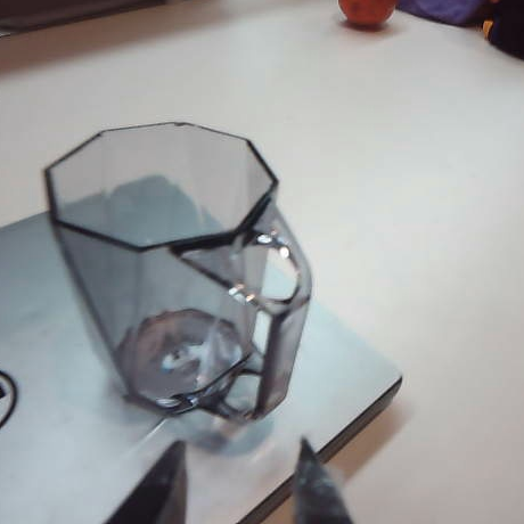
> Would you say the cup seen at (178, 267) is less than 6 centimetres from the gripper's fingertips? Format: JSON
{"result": false}
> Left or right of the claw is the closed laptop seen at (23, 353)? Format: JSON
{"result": "left"}
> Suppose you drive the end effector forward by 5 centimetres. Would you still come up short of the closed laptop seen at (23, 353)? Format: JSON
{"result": true}
